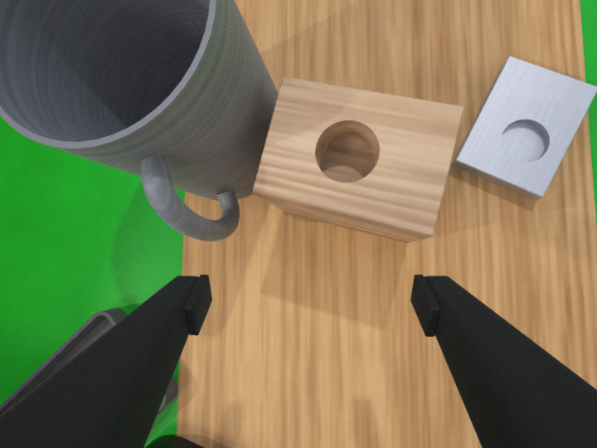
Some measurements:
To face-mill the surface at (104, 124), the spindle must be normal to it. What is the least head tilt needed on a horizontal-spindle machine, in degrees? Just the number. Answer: 1
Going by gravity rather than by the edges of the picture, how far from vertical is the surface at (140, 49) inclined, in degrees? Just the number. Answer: 1
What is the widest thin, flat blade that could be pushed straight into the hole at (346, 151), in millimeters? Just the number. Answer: 25
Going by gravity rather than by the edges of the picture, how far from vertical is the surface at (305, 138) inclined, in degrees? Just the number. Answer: 90
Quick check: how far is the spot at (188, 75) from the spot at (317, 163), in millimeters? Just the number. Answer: 59
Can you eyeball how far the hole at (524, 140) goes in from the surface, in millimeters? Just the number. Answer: 5
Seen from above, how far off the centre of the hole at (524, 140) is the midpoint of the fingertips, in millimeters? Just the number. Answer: 123
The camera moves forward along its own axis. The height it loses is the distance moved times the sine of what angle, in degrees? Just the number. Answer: 78
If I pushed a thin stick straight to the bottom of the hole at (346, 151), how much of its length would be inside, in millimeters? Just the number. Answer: 20
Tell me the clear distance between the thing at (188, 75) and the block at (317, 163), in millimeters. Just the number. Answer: 9
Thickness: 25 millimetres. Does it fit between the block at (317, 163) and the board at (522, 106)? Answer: No
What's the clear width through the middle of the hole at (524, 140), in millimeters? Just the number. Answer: 24
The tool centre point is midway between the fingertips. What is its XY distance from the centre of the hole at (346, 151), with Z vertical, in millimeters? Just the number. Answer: 51
